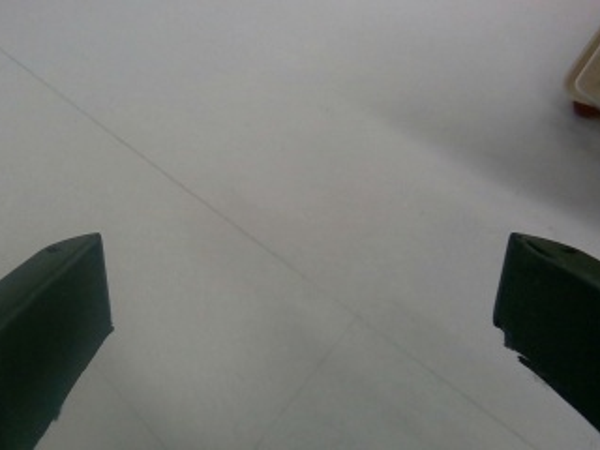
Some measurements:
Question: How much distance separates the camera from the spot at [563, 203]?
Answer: 0.201 m

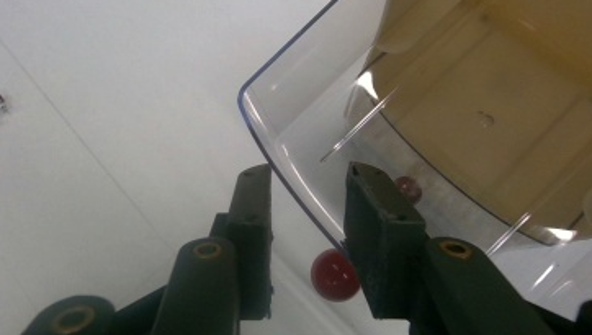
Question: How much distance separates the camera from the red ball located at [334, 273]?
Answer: 0.094 m

